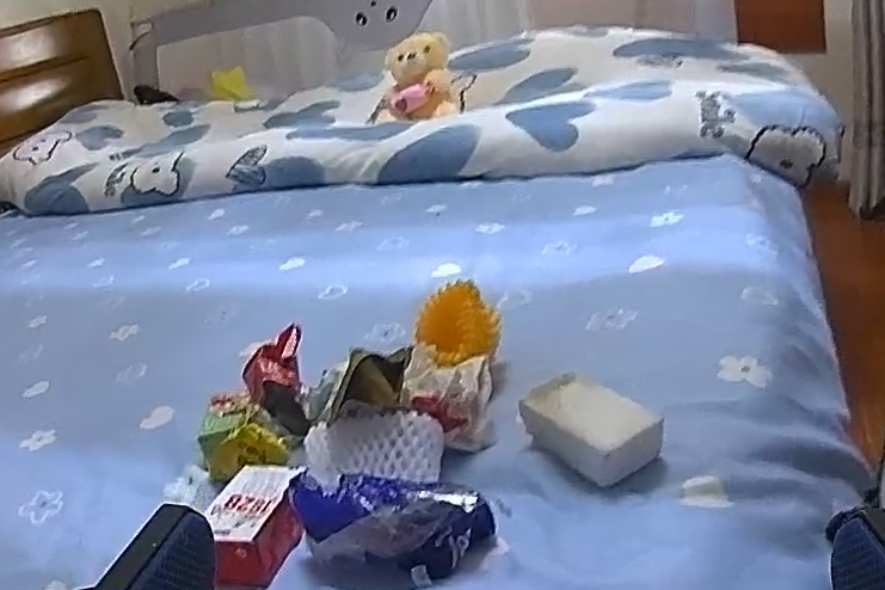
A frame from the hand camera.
Q1. Would a person facing the camera need to reach to their right to get the white block @ (592, 426)?
A1. No

Q2. Does moving the white block @ (592, 426) leftward, as the camera sees it, eat into the gap between it and the blue wrapper?
A2. Yes

Q3. After turning the picture upside down, would the blue wrapper end up nearer the top edge than the white block @ (592, 426)?
A3. Yes

